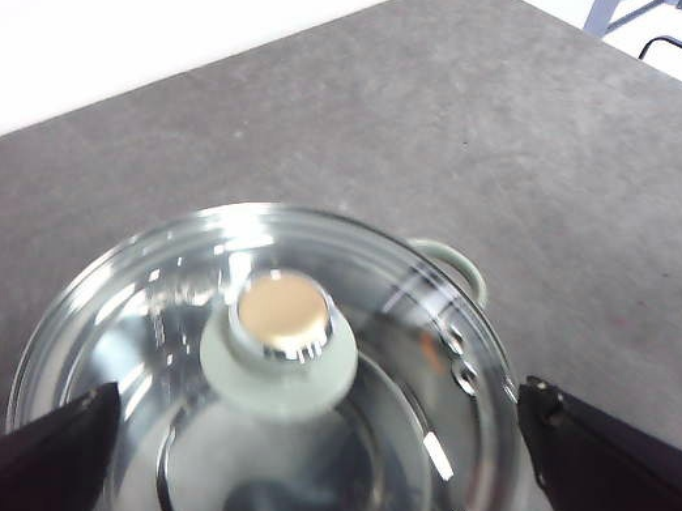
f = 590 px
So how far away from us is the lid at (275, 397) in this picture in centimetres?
Depth: 25.1 centimetres.
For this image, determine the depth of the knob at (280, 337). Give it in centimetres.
Somewhere near 24.3 centimetres.
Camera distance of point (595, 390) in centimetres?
Depth: 48.0 centimetres.
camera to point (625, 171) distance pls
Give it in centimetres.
Looks like 68.3 centimetres.
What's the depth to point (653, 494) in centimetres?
About 8.9 centimetres from the camera.
